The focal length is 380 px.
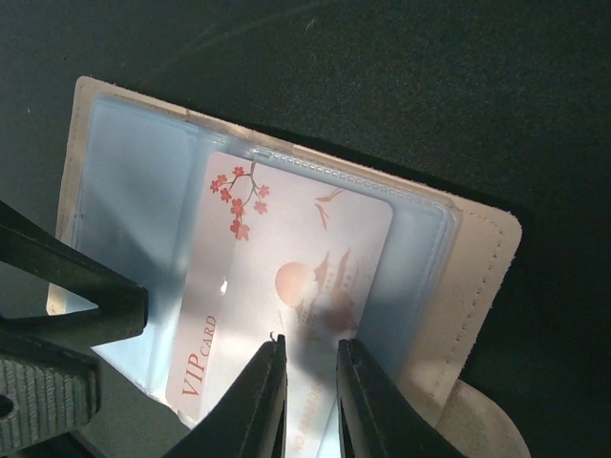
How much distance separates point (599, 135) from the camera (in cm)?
7.3

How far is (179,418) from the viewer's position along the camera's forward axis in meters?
0.138

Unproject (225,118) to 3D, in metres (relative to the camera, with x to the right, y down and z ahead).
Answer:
(-0.024, -0.035, 0.117)

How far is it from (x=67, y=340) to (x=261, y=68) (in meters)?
0.105

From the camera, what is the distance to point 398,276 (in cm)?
8.9

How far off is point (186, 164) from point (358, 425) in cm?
8.8

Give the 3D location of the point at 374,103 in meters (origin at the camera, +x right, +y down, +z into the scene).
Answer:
(0.018, -0.032, 0.094)

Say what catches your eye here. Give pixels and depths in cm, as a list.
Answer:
- card holder [477,277]: 8.2 cm
- white credit card [286,286]: 10.2 cm

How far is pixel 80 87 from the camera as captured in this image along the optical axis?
14.9 centimetres

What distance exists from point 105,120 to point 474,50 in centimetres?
12.7

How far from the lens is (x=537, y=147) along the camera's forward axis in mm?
78

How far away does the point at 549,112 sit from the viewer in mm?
76

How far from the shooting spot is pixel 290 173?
0.100 meters

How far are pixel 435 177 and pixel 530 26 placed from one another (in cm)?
3.6

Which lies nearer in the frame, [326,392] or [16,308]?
[326,392]

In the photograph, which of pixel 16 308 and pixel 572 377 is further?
pixel 16 308

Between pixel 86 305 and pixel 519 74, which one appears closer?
pixel 519 74

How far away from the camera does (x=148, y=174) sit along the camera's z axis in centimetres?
12.8
